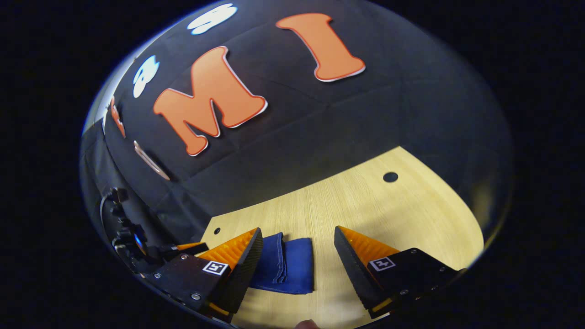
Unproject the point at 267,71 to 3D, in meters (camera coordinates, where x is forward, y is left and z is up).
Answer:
(0.300, 0.068, 0.282)

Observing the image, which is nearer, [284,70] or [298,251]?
[284,70]

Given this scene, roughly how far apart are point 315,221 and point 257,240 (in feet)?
1.095

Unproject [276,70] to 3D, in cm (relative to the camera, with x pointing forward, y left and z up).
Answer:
(29.9, 4.4, 28.7)

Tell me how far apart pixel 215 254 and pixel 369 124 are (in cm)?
51.1

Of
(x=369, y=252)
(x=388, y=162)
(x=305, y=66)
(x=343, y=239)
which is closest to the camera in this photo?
(x=369, y=252)

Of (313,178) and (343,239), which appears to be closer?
(343,239)

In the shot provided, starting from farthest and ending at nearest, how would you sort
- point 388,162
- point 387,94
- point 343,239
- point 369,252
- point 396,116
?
point 388,162
point 396,116
point 387,94
point 343,239
point 369,252

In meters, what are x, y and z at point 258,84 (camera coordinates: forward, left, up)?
(0.320, 0.090, 0.248)

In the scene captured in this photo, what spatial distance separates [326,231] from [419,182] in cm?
33.3

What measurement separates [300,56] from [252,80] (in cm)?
14.7

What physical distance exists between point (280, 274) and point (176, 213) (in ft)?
2.628

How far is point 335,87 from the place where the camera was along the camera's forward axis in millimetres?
334

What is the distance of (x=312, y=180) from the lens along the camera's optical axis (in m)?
0.578

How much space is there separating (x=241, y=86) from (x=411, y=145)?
671mm

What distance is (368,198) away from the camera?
0.397 metres

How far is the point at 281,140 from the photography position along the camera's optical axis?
17.37 inches

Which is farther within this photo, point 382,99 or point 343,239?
point 382,99

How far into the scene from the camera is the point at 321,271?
10.41 inches

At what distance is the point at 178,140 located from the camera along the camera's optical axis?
1.324 feet

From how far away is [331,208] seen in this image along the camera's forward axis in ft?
1.448

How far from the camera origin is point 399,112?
37.7cm

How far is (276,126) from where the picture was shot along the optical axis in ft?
1.336
